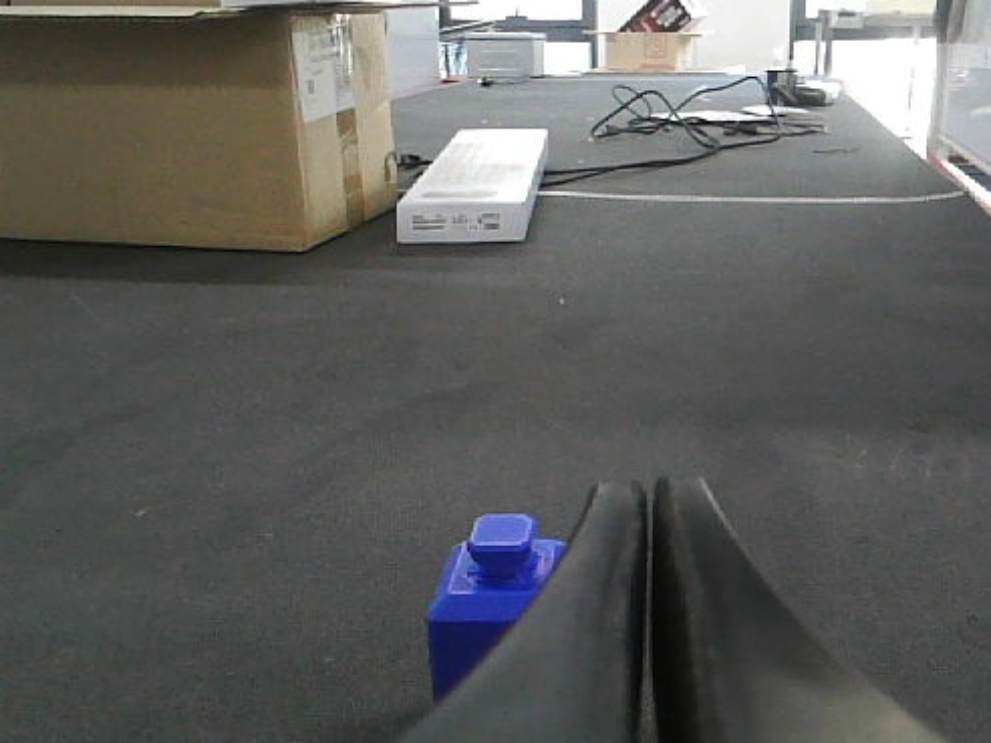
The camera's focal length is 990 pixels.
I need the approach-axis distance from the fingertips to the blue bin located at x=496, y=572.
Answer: Still 0.176 metres.
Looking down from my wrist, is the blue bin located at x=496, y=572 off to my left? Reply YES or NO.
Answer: YES.
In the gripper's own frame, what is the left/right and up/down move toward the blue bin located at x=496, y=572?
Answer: Shift 0.047 metres left and 0.131 metres down.
